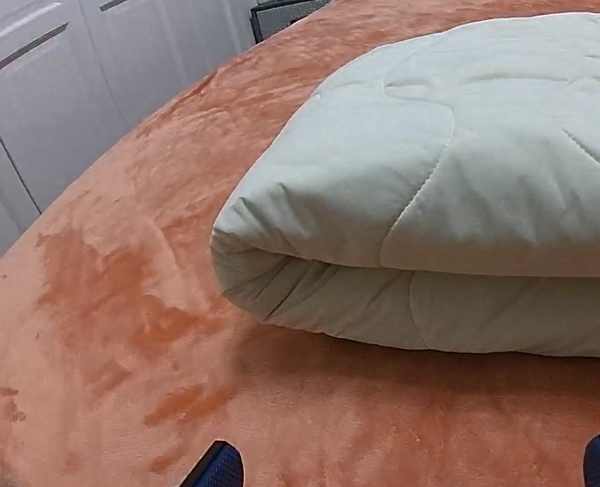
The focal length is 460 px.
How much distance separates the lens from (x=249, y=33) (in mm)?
1861

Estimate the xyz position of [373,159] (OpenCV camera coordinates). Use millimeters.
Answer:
(25, -30, 160)

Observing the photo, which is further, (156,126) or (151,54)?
(151,54)

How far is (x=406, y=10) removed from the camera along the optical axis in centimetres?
91.7

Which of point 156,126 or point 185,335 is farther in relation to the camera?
point 156,126

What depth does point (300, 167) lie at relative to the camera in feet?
0.569

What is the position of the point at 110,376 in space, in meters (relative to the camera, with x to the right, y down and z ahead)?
(-0.114, 0.071, 0.245)

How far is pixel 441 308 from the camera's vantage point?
0.584ft

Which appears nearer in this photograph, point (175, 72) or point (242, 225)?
point (242, 225)

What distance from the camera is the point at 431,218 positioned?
14.8 cm

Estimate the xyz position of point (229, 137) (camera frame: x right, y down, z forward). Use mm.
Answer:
(-79, -114, 486)

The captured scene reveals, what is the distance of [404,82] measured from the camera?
0.213 m

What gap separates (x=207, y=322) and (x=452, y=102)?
0.571 feet

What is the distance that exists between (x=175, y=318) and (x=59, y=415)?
3.72 inches

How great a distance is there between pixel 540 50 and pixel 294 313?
18.3 cm

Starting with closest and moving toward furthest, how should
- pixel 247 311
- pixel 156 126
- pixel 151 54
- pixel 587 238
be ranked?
pixel 587 238
pixel 247 311
pixel 156 126
pixel 151 54

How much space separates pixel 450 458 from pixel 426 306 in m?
0.063

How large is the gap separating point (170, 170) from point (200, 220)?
0.425 feet

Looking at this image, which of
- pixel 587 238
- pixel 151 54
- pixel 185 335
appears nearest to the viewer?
pixel 587 238

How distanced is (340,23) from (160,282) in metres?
0.793

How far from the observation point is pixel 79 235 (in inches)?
15.93

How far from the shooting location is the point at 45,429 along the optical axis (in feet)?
0.741

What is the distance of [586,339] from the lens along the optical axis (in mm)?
158
